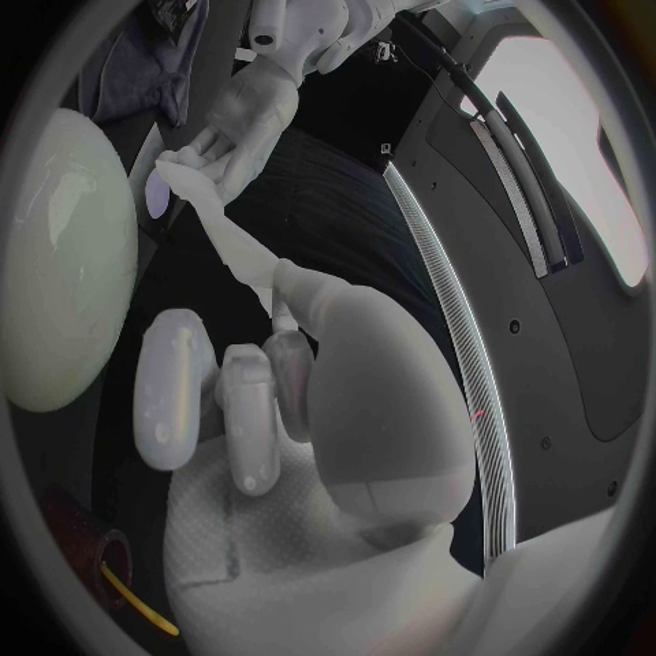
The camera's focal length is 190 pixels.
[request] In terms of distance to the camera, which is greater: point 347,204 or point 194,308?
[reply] point 347,204
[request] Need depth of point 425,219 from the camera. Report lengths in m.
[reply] approx. 1.55 meters
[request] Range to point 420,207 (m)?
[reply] approx. 1.63 meters
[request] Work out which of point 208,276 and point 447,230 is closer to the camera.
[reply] point 208,276
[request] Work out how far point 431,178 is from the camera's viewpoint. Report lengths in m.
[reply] approx. 1.47 meters
